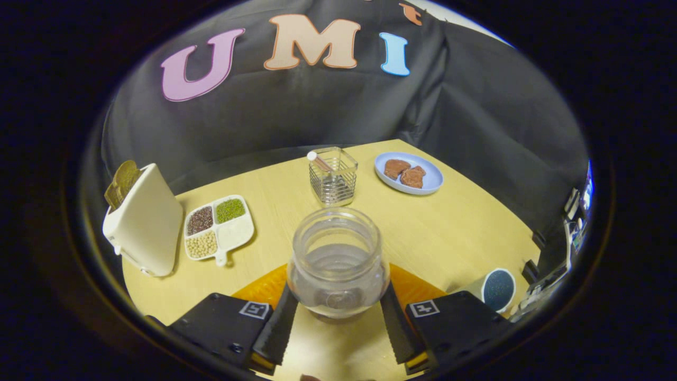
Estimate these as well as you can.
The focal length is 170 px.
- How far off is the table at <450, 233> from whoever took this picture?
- It's about 31.3 centimeters away.
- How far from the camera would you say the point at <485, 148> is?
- Depth: 72.7 centimeters.
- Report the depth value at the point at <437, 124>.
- 93.9 centimeters, roughly.
